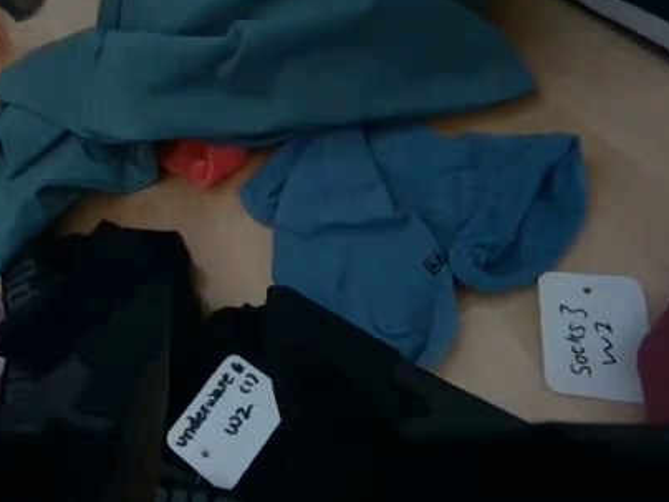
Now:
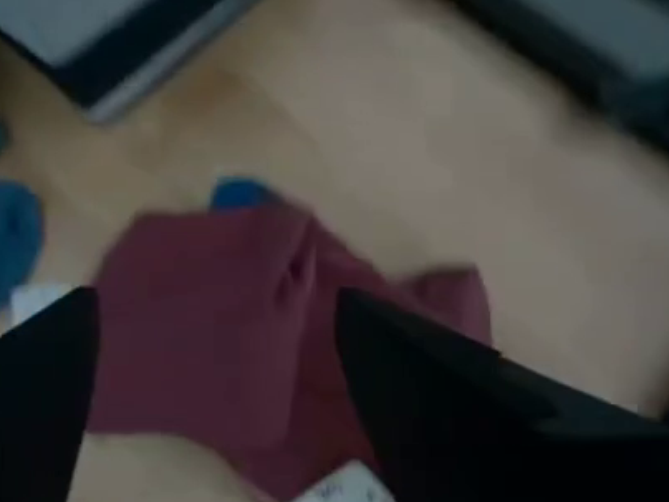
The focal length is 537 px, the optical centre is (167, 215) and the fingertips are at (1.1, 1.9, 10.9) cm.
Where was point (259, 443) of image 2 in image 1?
out of view
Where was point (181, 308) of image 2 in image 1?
out of view
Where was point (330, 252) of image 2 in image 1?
out of view
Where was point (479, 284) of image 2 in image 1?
out of view
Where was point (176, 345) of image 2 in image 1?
out of view
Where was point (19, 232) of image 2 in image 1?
[554, 199]
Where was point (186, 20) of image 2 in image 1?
out of view
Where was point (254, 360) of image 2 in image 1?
out of view
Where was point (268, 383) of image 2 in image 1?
out of view
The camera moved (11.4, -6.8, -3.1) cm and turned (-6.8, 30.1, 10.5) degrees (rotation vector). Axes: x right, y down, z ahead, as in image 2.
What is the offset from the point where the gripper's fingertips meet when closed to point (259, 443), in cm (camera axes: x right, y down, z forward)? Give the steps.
Same point in image 1: out of view, so can't triangulate
Estimated depth ≈ 26.1 cm
Right of the camera = (x − centre x) × depth / focal length = (259 − 167) × 26.1 / 537 = 4.5 cm
Down from the camera = (y − centre y) × depth / focal length = (443 − 215) × 26.1 / 537 = 11.1 cm
Offset = (right, down, depth) − fingertips = (4.5, 11.1, 26.1) − (1.1, 1.9, 10.9) = (3.4, 9.2, 15.2) cm
Is that point where the fingertips would close? no
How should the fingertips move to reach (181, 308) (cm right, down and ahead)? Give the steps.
Same point in image 1: out of view, so can't triangulate
Estimated depth ≈ 28.0 cm
Right of the camera = (x − centre x) × depth / focal length = (181 − 167) × 28.0 / 537 = 0.7 cm
Down from the camera = (y − centre y) × depth / focal length = (308 − 215) × 28.0 / 537 = 4.8 cm
Offset = (right, down, depth) − fingertips = (0.7, 4.8, 28.0) − (1.1, 1.9, 10.9) = (-0.4, 2.9, 17.1) cm
Is that point where the fingertips would close? no
